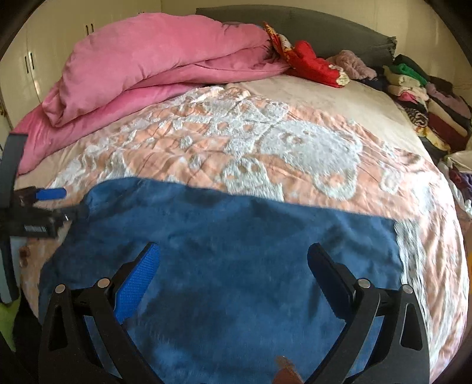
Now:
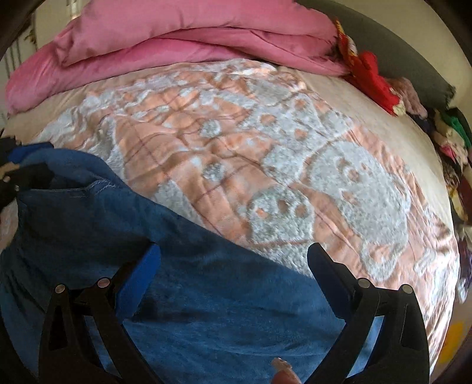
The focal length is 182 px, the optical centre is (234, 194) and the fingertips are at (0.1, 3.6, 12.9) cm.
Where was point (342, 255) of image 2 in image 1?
[298, 187]
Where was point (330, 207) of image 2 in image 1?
[275, 160]
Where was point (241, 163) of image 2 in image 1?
[210, 153]
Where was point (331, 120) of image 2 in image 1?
[271, 111]
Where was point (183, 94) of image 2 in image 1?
[161, 126]
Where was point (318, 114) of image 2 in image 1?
[259, 109]
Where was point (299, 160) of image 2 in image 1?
[250, 143]
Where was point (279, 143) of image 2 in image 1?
[233, 137]
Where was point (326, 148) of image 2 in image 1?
[270, 130]
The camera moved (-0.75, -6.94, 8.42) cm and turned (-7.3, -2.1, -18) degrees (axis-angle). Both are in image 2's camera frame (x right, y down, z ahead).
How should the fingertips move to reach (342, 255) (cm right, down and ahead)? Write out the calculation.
Same point in image 1: (298, 187)
Lens distortion: too large to triangulate
Estimated depth ≈ 14.5 cm
Right of the camera ≈ 10.5 cm
Down from the camera ≈ 5.9 cm
From the fingertips = (right, down, depth) - fingertips = (10.5, 5.9, 14.5) - (0.1, 3.6, 12.9) = (10.4, 2.3, 1.6) cm
If I closed now, would that point be between the fingertips? no
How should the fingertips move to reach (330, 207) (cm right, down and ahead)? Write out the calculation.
Same point in image 1: (275, 160)
Lens distortion: large, but it has little effect on this depth
Corrected for the turn = (275, 160) rotated by (7.3, 2.1, 18) degrees = (296, 151)
Parallax in y = 151 - 207 = -56 px
Pixels from centre = 151 - 194 = -43 px
Depth = (focal length * move down - pixels from centre * move ahead) / parallax = (182 * (-6.94) - (-43) * 8.42) / (-56) = (-1263.08 - (-362.06)) / (-56) = -901.02 / (-56) = 16.1 cm
Right of the camera ≈ 9.6 cm
Down from the camera ≈ 1.3 cm
From the fingertips = (right, down, depth) - fingertips = (9.6, 1.3, 16.1) - (0.1, 3.6, 12.9) = (9.5, -2.3, 3.2) cm
If I closed now, would that point be between the fingertips? no
